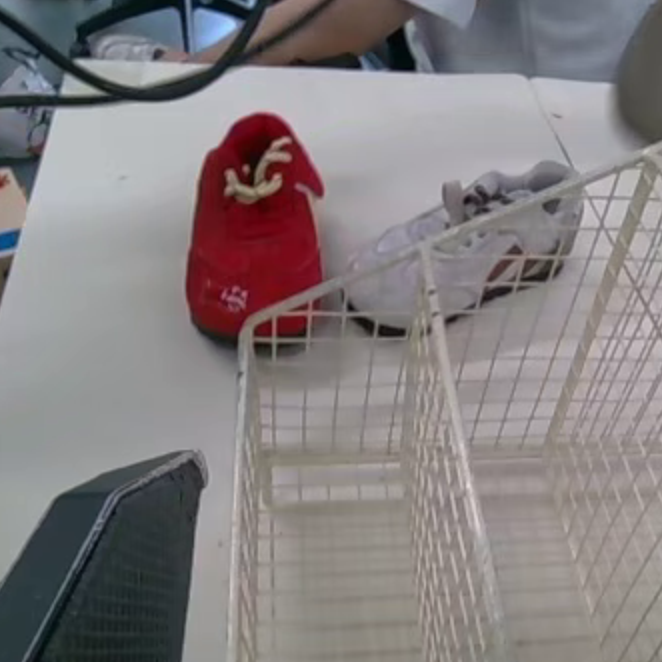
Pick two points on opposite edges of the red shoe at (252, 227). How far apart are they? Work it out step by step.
Actual size ≈ 6.8 cm
Edge pixels: (194, 226), (316, 229)
Apparent size = √((316 - 194)² + (229 - 226)²) = 122 px
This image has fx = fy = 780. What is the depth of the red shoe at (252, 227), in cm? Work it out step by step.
Depth = focal length × actual size / apparent size = 780 × 6.8 / 122 = 43.5 cm
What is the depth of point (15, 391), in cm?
39.3
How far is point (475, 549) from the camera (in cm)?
19.4
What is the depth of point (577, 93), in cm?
73.4
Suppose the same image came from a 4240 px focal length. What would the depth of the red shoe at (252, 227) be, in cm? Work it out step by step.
Depth = focal length × actual size / apparent size = 4240 × 6.8 / 122 = 236.3 cm
